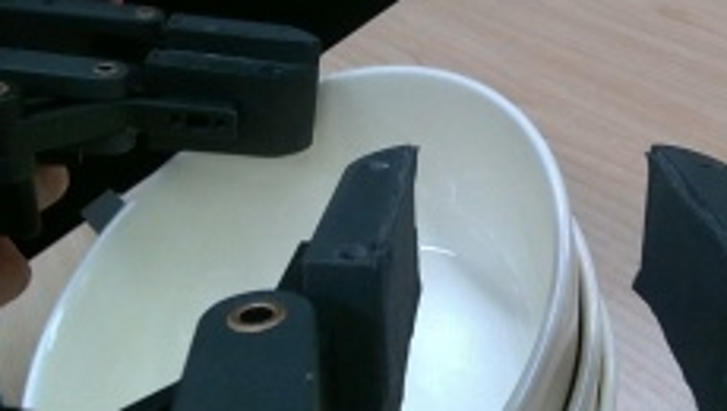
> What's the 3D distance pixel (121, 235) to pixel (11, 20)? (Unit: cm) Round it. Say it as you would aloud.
six centimetres
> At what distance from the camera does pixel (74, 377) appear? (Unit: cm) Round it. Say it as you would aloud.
seventeen centimetres
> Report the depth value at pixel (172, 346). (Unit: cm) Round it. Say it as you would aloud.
nineteen centimetres
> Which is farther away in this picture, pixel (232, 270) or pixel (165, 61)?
pixel (232, 270)
